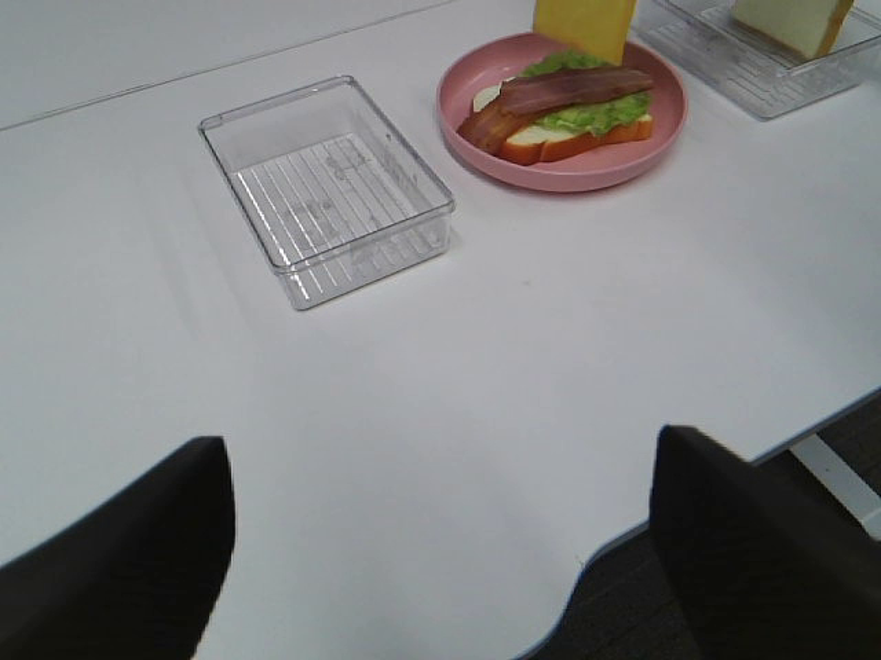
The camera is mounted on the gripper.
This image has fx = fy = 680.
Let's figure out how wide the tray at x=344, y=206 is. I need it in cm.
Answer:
Approximately 13.6 cm
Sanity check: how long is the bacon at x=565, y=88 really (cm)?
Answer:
Approximately 13.3 cm
